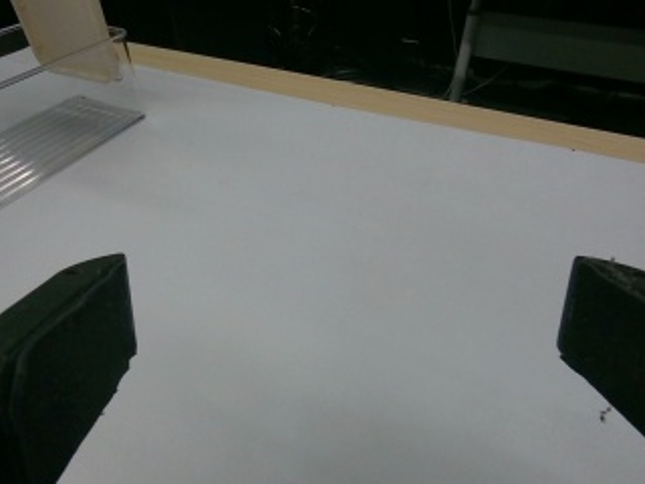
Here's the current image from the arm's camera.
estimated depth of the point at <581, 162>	13.1 inches
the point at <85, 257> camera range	10.1 inches
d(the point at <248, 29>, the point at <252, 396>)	61.4 inches
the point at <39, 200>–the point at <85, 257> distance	3.1 inches
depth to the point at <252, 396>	7.6 inches
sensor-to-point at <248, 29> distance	59.4 inches
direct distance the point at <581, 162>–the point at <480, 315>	7.1 inches
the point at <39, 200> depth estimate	11.6 inches
